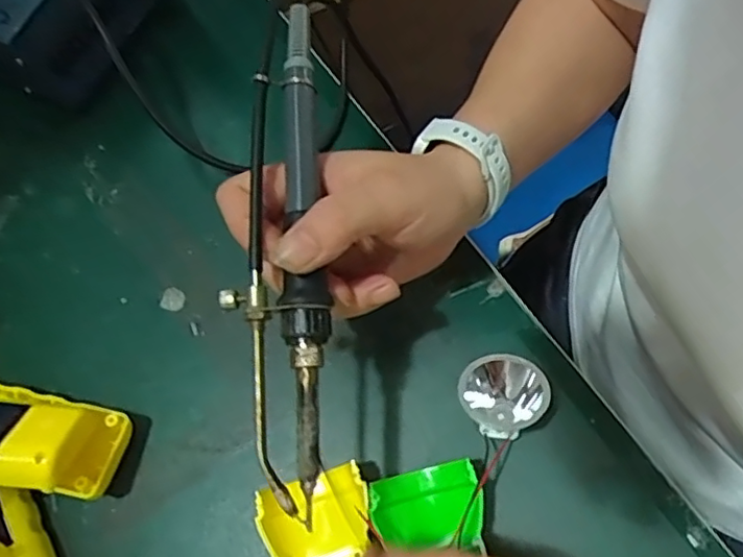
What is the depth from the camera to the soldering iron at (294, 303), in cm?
26.2
